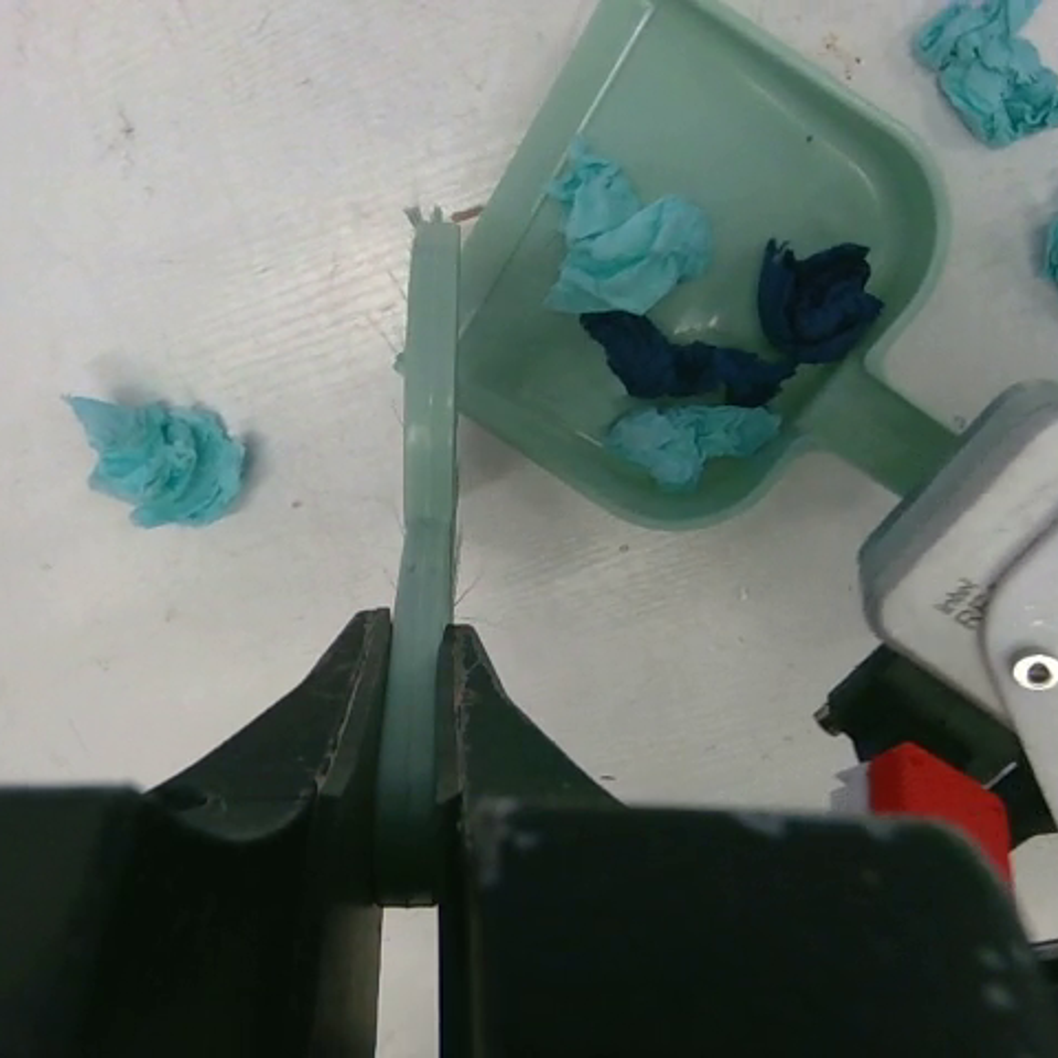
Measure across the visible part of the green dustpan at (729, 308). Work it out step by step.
Real span ~ 14.8 cm
Endpoints: (615, 512), (850, 95)
Span in the image = sqrt((850 - 615)**2 + (512 - 95)**2) = 479 px
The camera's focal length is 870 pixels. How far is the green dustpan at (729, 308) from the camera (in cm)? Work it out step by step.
Distance = focal length * real span / span in the image = 870 * 14.8 / 479 = 26.9 cm
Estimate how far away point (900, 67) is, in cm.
27.1
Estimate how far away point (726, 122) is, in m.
0.28
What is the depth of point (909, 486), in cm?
25.9
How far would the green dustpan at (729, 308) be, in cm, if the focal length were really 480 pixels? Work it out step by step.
Distance = focal length * real span / span in the image = 480 * 14.8 / 479 = 14.8 cm
